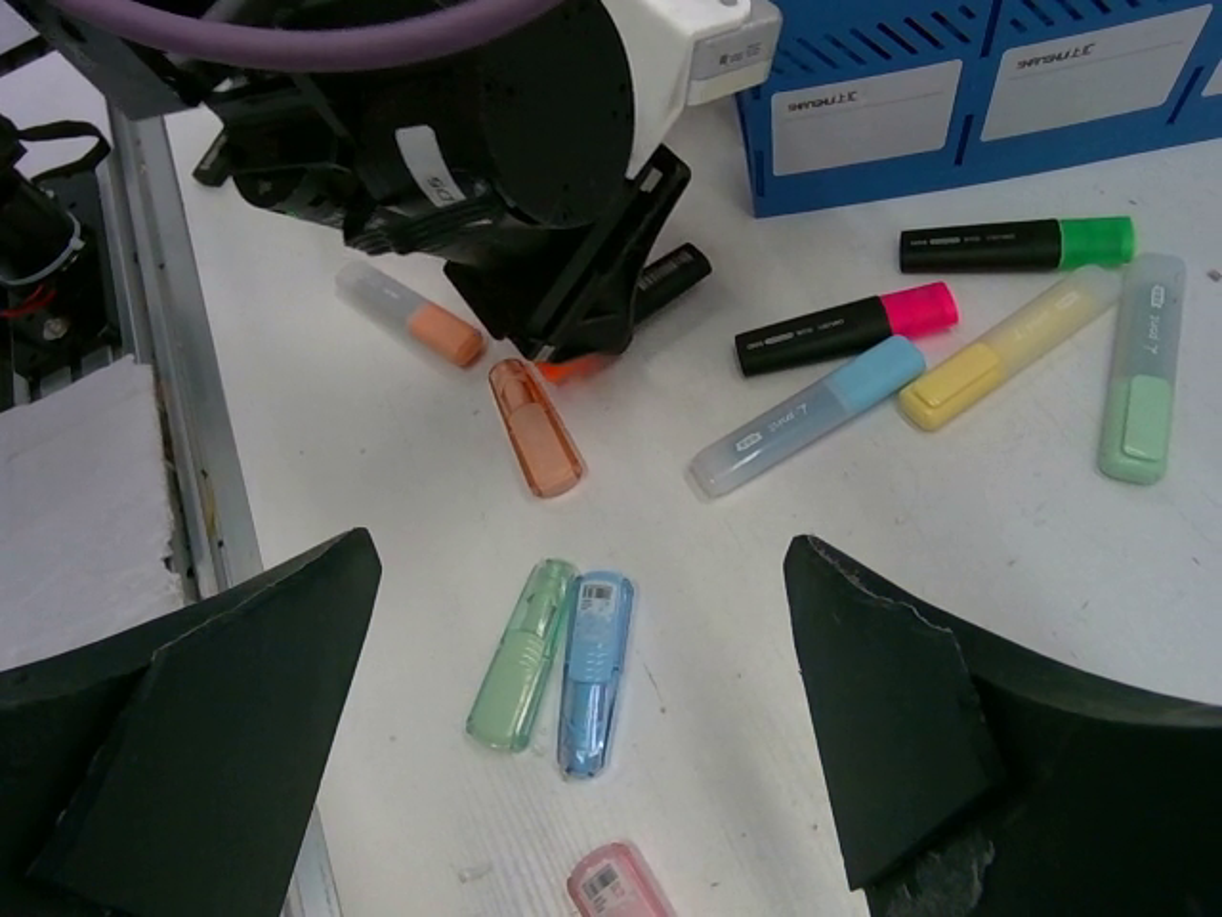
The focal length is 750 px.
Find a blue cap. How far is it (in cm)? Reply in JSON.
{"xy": [892, 362], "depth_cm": 34.6}
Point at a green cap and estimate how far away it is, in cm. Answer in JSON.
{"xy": [1104, 239], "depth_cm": 35.4}
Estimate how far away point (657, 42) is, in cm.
23.6
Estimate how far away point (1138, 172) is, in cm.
38.6
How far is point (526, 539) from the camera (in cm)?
36.2
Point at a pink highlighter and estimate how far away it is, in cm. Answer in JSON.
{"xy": [613, 883], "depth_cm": 27.6}
